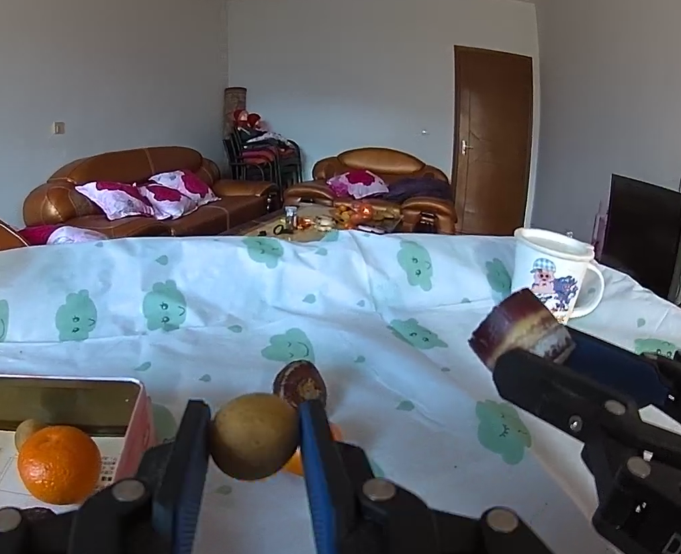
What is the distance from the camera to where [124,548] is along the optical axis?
5.4 centimetres

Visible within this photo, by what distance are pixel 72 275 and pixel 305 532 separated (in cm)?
34.9

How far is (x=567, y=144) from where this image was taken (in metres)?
3.380

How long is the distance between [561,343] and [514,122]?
4.614m

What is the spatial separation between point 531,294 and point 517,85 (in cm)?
466.9

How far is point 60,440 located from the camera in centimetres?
15.9

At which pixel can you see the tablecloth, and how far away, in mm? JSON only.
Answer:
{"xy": [401, 387], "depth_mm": 302}

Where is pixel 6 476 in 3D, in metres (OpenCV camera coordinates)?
(-0.189, 0.116, 0.158)

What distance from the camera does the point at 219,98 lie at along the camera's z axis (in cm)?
421.2

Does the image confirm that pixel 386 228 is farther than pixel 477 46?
No

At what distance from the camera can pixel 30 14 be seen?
5.740 feet

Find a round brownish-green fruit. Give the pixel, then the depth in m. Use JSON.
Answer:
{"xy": [254, 444], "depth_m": 0.099}

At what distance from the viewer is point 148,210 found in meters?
2.322

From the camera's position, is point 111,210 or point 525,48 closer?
point 111,210

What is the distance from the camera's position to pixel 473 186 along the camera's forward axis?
4.269 m

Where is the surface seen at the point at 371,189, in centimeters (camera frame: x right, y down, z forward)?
(28.4, -76.2, 357.2)

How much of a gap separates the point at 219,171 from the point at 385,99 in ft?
6.343

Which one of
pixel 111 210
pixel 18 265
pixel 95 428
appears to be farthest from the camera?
pixel 111 210

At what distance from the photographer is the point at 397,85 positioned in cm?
407.5
